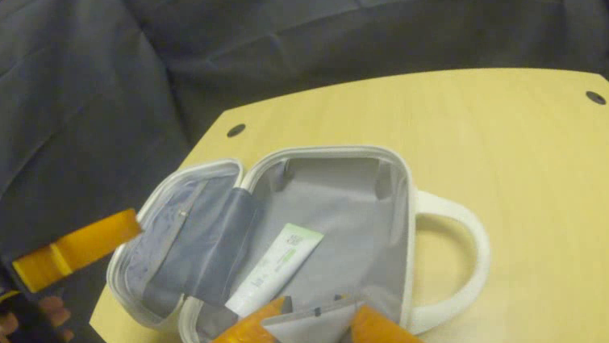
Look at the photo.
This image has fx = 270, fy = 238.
<question>distance camera pixel (127, 339)</question>
<answer>26.5 centimeters</answer>
<question>Give me the difference in range between the white-and-green tube seen at (274, 268) and the grey tube seen at (313, 332), the first being farther.</question>
<answer>17.4 centimeters</answer>
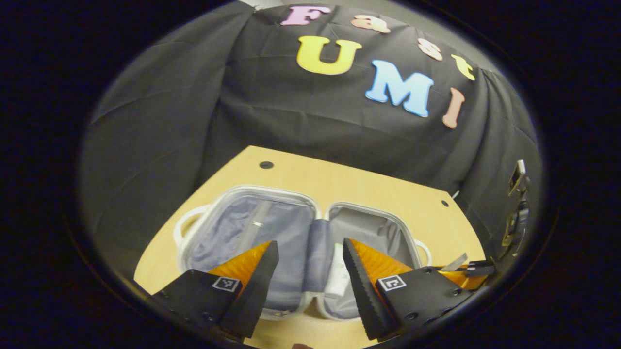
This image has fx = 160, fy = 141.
<question>distance camera the open suitcase seen at (310, 228)</question>
<answer>33.6 centimeters</answer>
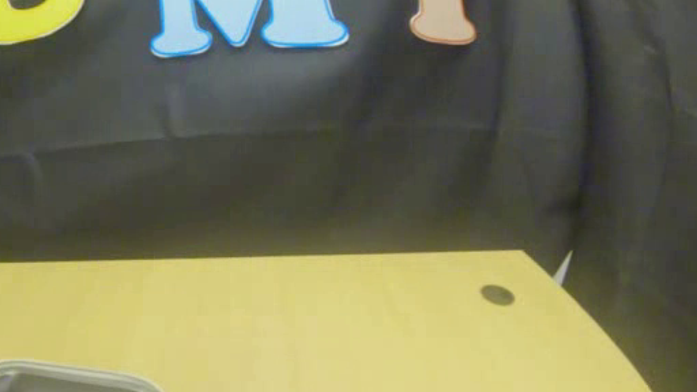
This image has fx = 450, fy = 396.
<question>distance camera pixel (154, 10)</question>
<answer>63.7 centimeters</answer>
